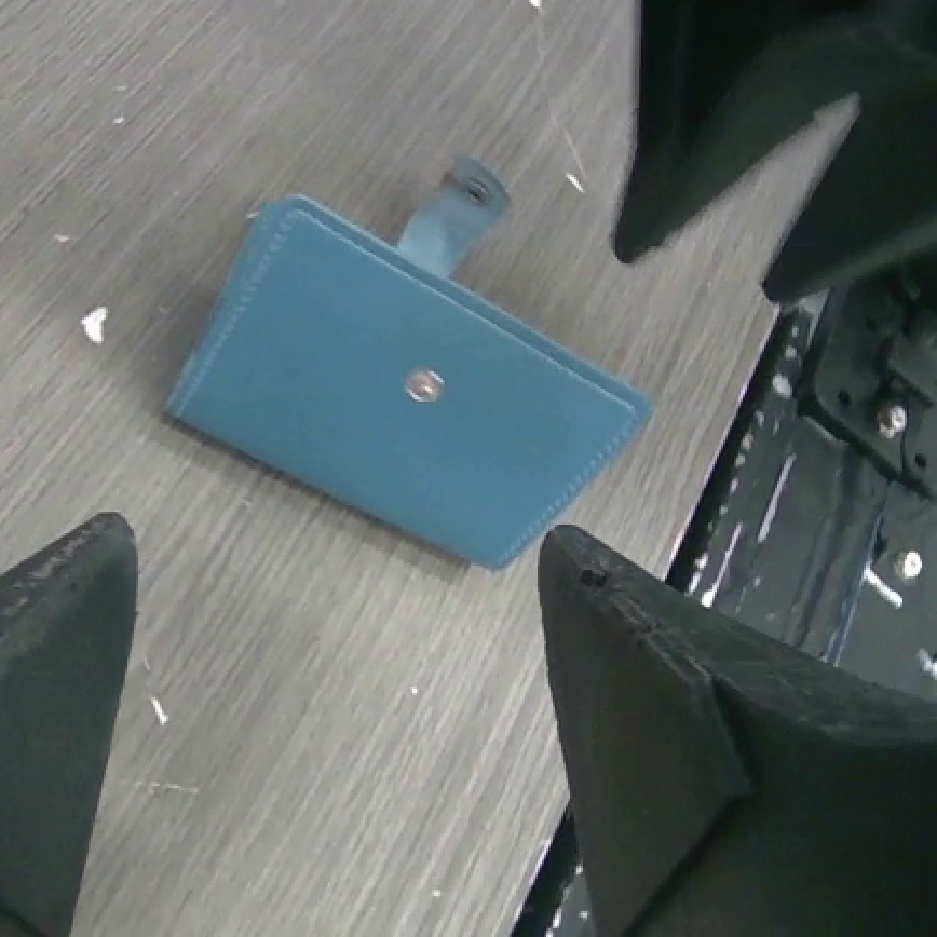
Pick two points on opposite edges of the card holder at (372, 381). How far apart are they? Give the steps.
Real span ≈ 10.6 cm
Edges: (243, 251), (629, 440)
Apparent span = √((629 − 243)² + (440 − 251)²) = 430 px
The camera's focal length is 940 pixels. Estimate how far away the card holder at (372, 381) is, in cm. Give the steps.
Depth = focal length × real span / apparent span = 940 × 10.6 / 430 = 23.2 cm
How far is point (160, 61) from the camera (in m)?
0.29
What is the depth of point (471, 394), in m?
0.23
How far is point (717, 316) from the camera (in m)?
0.35
